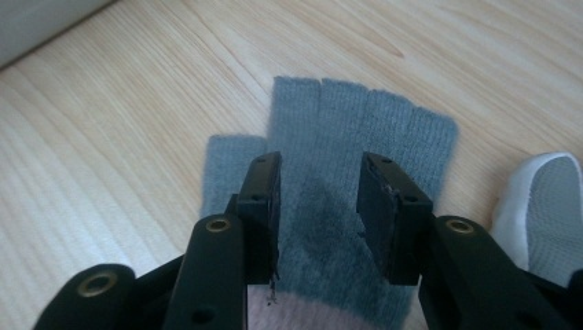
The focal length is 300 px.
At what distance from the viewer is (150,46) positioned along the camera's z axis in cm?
18.0

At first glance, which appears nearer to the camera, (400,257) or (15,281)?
(400,257)

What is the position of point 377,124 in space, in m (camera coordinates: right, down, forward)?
(0.038, -0.018, 0.133)

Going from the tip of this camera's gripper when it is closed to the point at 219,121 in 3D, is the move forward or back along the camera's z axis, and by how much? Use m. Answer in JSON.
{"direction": "forward", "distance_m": 0.046}

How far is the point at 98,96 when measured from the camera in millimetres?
167

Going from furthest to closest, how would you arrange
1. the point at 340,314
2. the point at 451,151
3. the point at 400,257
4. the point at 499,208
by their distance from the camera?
the point at 451,151 → the point at 499,208 → the point at 340,314 → the point at 400,257

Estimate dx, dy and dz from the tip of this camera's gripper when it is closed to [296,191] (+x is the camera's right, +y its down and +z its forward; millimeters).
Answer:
(-7, 4, 8)

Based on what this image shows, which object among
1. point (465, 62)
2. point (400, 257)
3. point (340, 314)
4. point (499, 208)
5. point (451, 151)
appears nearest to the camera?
point (400, 257)

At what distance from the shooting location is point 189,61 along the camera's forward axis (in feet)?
0.573

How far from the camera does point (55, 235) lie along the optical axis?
138mm

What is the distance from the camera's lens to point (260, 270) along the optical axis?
74 millimetres

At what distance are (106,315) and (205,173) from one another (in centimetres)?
10.0

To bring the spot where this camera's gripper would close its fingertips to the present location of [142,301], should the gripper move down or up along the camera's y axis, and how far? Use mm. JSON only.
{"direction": "down", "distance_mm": 19}

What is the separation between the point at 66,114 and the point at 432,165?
192 mm

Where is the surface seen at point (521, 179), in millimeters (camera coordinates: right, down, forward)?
(93, 6, 120)

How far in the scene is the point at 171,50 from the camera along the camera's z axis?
0.178 meters

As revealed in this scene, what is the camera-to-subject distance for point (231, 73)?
0.170 meters

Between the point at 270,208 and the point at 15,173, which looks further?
the point at 15,173

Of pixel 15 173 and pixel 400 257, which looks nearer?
pixel 400 257

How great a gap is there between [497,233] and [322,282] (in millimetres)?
74

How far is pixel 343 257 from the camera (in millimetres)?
102

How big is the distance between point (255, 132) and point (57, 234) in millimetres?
105

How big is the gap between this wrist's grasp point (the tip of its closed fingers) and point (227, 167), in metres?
0.047

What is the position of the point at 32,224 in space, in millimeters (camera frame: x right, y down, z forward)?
(-123, 29, 141)

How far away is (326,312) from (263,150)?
0.075 metres

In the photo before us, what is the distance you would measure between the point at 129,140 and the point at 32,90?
0.072m

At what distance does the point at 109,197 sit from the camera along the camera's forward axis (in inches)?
5.70
